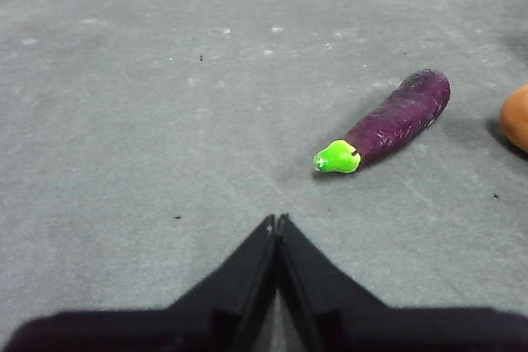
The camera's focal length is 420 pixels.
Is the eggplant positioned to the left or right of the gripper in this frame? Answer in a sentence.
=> That's right.
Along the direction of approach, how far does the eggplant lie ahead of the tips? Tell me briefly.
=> Approx. 18.6 centimetres.
